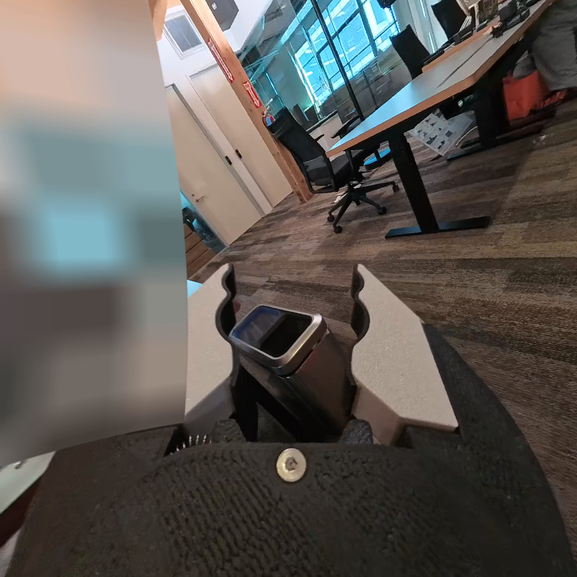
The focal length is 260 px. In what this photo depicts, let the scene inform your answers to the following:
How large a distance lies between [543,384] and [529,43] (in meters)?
1.663

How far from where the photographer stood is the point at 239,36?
13.793 feet

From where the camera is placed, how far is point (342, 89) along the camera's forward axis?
195.89 inches

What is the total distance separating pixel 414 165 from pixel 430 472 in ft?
4.975

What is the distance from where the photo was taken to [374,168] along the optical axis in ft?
10.234

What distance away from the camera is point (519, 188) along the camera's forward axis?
1.309 meters

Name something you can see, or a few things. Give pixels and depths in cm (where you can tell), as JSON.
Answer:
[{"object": "long desk", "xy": [418, 98], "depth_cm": 108.4}, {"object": "metal waste bin", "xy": [286, 342]}, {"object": "office chair", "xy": [322, 168], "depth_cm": 197.2}]

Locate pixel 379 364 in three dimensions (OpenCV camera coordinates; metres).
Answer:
(0.027, 0.023, 0.075)

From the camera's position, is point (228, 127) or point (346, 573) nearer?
point (346, 573)

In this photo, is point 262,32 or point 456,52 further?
point 262,32

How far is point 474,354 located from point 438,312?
0.755ft

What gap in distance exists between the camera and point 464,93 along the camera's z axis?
106.2 cm

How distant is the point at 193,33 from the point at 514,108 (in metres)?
4.606

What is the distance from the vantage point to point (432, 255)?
1.292 m

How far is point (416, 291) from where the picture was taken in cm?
116.7

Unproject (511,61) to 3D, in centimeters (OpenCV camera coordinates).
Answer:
(101.2, -103.0, 113.9)

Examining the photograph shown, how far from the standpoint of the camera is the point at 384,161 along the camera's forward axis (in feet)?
10.015

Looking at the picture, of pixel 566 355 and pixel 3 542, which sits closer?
pixel 3 542
